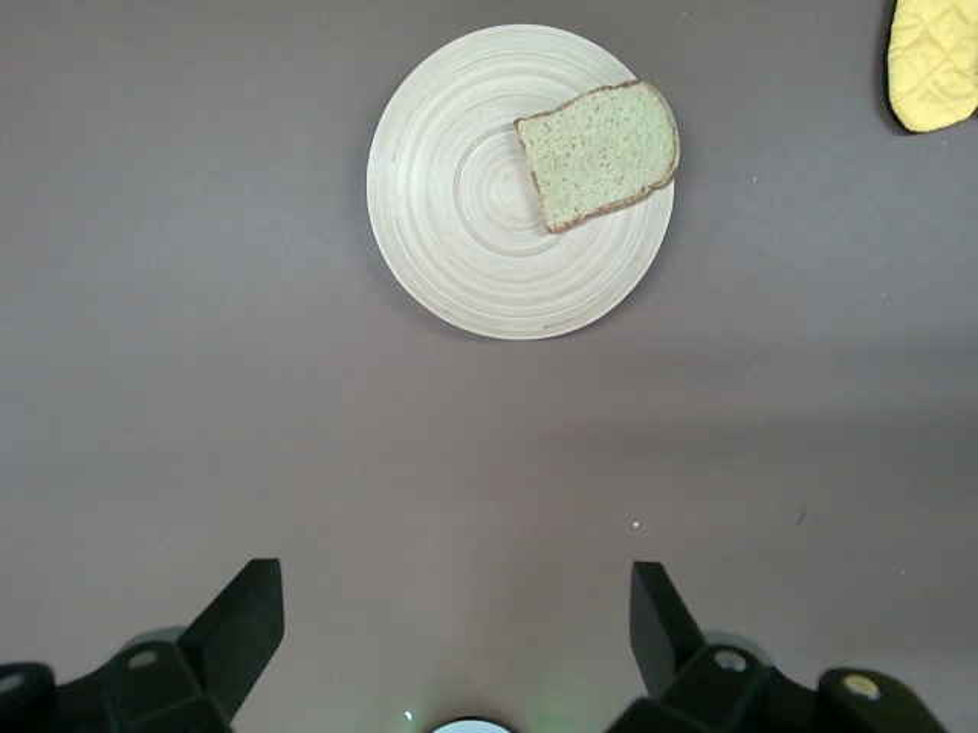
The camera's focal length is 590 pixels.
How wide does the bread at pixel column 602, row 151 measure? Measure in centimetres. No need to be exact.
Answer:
About 14 centimetres.
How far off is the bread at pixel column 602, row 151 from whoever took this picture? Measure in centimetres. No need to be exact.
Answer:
About 57 centimetres.
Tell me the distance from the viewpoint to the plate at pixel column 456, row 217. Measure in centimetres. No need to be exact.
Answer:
About 61 centimetres.
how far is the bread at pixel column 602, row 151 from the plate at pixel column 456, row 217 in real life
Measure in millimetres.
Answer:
About 159 millimetres.
